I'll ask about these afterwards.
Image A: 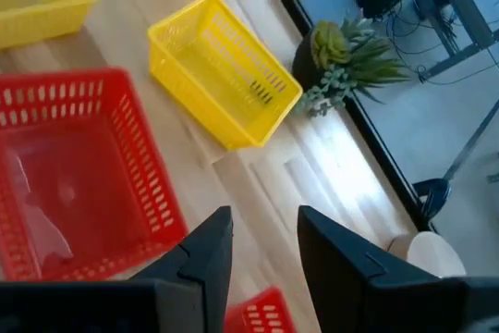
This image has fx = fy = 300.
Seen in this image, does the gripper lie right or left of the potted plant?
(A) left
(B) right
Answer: A
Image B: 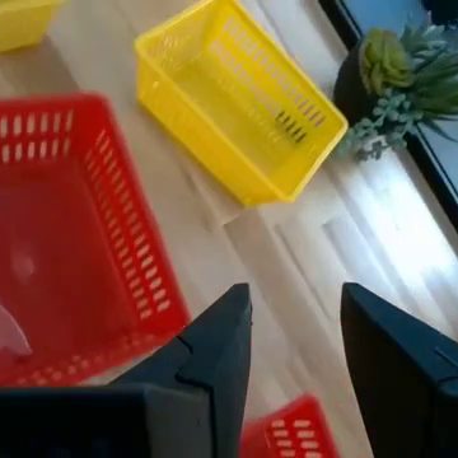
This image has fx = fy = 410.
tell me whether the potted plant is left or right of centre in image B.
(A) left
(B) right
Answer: B
